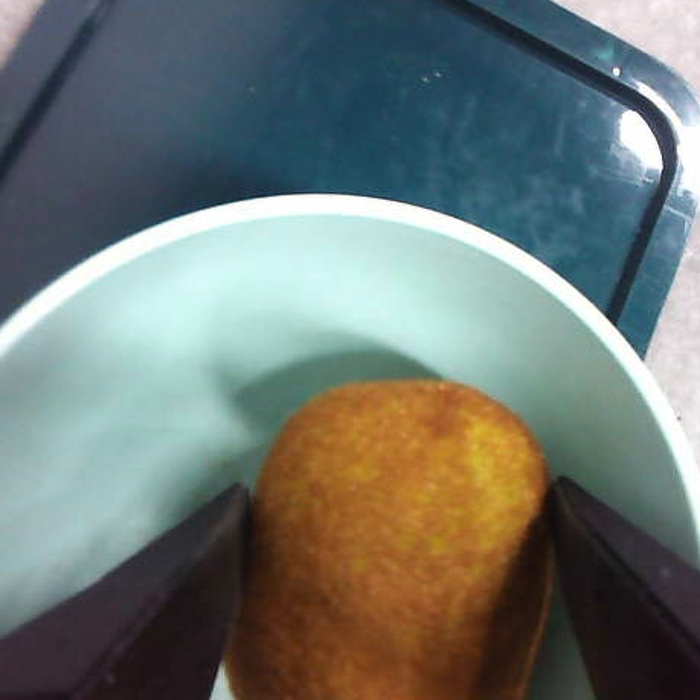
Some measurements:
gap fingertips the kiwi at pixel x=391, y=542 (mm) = 22
